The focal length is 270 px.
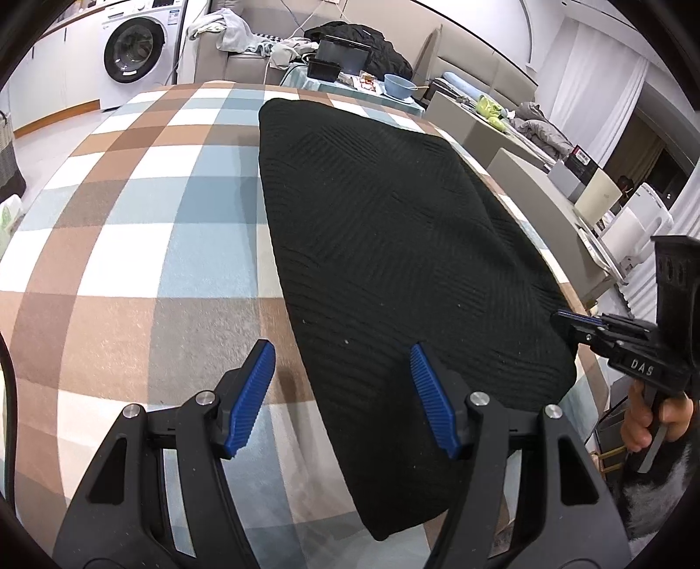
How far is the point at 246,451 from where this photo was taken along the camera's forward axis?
12.1 cm

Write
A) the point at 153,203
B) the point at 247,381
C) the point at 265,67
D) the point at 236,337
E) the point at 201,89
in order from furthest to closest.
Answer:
1. the point at 265,67
2. the point at 201,89
3. the point at 153,203
4. the point at 236,337
5. the point at 247,381

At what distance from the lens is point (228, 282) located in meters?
0.18

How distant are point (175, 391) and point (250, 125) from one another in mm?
360

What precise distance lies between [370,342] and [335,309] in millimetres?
26

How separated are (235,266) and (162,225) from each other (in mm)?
82

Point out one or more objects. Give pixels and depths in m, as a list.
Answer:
- checked-cloth bench [145,245]: 0.174 m

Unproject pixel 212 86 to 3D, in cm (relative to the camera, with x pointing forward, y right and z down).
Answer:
(43.3, -28.5, -40.7)

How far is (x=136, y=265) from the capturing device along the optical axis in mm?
161

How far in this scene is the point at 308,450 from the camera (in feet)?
0.44

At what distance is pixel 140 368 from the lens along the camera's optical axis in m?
0.12

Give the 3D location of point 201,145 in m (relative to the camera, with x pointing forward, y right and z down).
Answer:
(0.276, -0.176, -0.160)

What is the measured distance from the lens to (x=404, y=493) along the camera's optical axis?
0.313 ft

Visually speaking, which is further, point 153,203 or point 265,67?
point 265,67

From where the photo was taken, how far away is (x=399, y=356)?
5.33 inches

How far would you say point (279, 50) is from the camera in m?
1.35

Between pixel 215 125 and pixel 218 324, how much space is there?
311 millimetres

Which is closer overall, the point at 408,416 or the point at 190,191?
the point at 408,416
